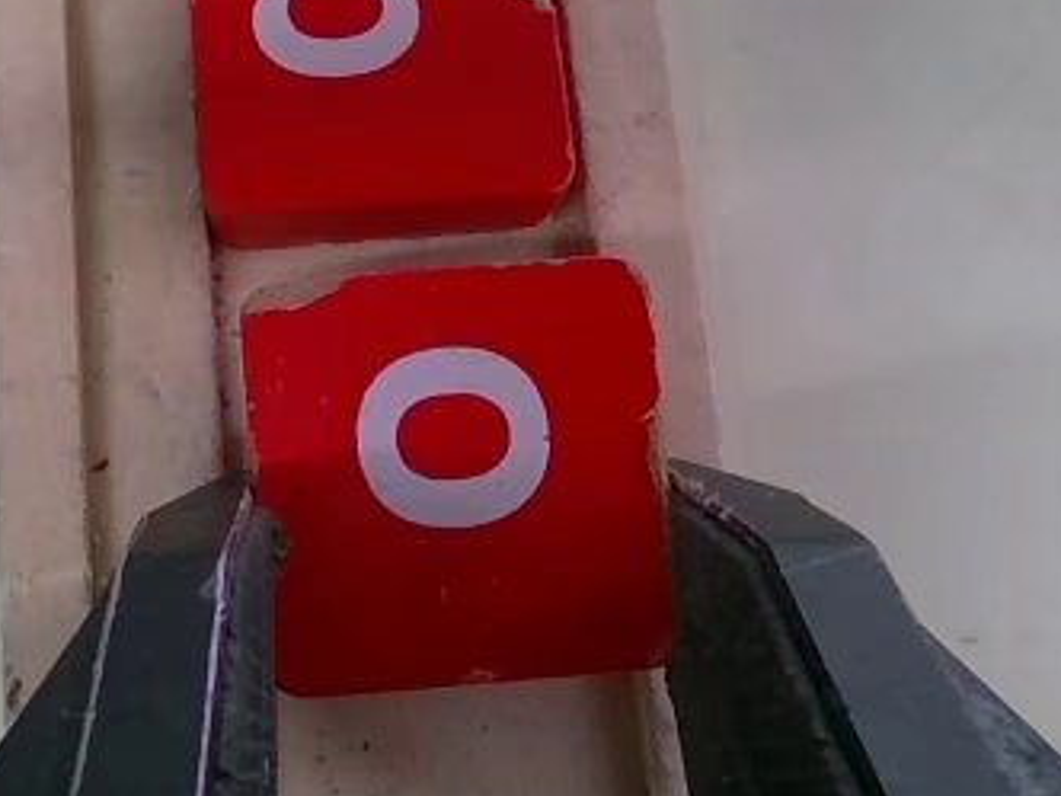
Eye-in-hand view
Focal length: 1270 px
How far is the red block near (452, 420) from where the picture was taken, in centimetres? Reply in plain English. The red block near (452, 420) sits 9.3 cm from the camera.
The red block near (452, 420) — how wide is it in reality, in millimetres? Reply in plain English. A gripper closing on the red block near (452, 420) needs an opening of about 29 mm.
